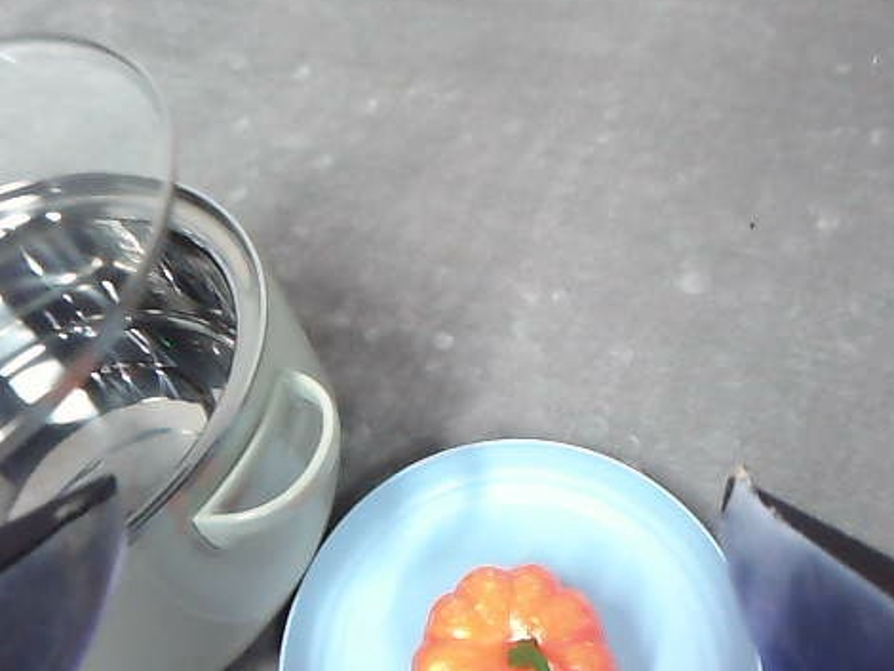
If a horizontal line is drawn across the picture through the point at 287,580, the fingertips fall above it.
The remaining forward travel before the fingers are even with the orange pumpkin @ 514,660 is 13.8 cm.
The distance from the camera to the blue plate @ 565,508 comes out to 41.0 cm.
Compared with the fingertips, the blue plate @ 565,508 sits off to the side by 6.7 cm to the right.
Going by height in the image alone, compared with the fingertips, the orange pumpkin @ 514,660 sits lower.
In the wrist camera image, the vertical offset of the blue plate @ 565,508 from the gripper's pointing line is 15.4 cm down.
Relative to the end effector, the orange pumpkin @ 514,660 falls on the right.
